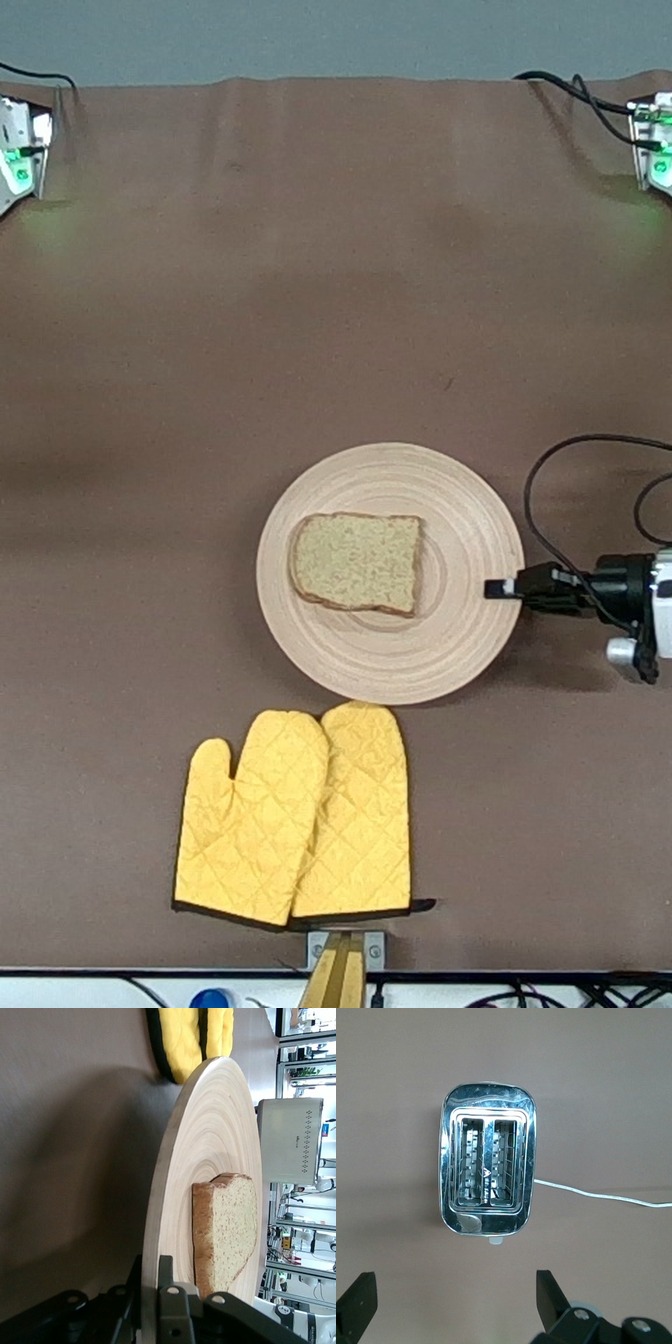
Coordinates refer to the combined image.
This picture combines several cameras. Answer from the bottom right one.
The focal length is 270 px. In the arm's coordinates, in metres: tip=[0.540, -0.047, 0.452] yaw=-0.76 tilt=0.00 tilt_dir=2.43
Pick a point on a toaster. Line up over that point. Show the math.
Toaster: at (488, 1167)
Spot straight below the gripper: (466, 1192)
Gap right in the image ≈ 0.036 m
Gap up in the image ≈ 0.042 m
Image right, in the arm's axes = (cos(yaw), sin(yaw)) = (cos(-0.76), sin(-0.76)) = (0.725, -0.689)
Image up, in the arm's axes = (-sin(yaw), cos(yaw)) = (0.689, 0.725)
Move = gap right × image right + gap up × image up = 0.036 × (0.725, -0.689) + 0.042 × (0.689, 0.725) = (0.055, 0.006) m
New position = tip + move = (0.540, -0.047) + (0.055, 0.006) = (0.595, -0.041) m
Distance to move = √(0.055² + 0.006²) = 0.055 m
Already lined up (within 0.02 m)? 0.055 ≥ 0.02, so no
